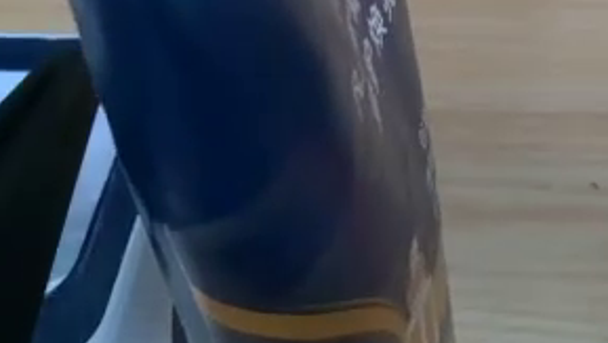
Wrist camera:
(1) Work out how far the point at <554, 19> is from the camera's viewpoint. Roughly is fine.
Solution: about 29 cm
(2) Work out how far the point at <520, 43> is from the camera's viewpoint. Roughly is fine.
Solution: about 29 cm
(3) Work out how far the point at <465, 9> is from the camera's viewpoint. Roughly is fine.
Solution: about 31 cm
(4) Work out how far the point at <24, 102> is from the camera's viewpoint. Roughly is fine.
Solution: about 10 cm
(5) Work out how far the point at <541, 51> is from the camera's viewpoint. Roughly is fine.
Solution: about 28 cm
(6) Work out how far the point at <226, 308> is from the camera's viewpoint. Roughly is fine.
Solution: about 8 cm
